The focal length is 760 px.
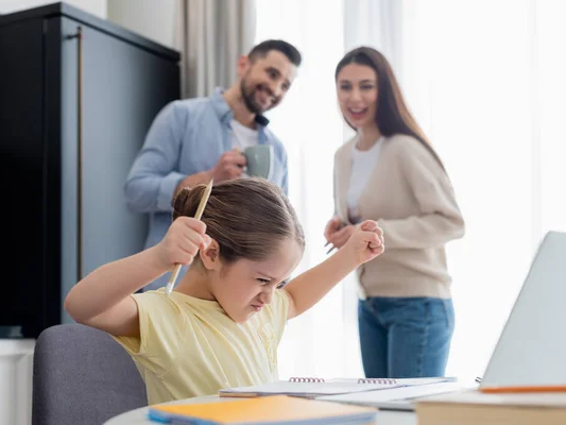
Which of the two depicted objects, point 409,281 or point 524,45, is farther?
point 524,45

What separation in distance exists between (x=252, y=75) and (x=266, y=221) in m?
1.41

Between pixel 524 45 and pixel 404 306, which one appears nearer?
pixel 404 306

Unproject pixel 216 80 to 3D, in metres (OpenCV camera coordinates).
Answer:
(-0.28, -0.56, 3.20)

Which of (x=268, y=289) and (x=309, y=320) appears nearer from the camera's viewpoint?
(x=268, y=289)

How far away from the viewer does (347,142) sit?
243 cm

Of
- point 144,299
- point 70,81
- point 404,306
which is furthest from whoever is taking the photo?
point 70,81

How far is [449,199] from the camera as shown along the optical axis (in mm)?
2174

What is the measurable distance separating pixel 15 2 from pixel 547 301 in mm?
2495

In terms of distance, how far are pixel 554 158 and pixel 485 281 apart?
1.56 feet

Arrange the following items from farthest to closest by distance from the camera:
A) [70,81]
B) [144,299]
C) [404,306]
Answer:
[70,81]
[404,306]
[144,299]

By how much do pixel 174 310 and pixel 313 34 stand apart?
2.08 meters

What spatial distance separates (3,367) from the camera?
231 centimetres

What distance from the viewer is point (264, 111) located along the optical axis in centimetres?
260

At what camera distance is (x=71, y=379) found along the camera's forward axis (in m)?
1.07

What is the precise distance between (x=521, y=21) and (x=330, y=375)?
145 centimetres

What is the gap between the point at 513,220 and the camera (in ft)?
8.64

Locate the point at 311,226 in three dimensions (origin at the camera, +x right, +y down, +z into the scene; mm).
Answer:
(110, 55, 2936)

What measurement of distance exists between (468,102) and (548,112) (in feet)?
0.91

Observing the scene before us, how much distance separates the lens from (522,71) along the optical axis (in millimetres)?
2666

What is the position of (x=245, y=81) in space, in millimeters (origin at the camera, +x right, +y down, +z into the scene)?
(-126, -443, 2572)

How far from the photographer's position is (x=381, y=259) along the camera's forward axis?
2.17 metres

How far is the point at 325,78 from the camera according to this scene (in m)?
3.00
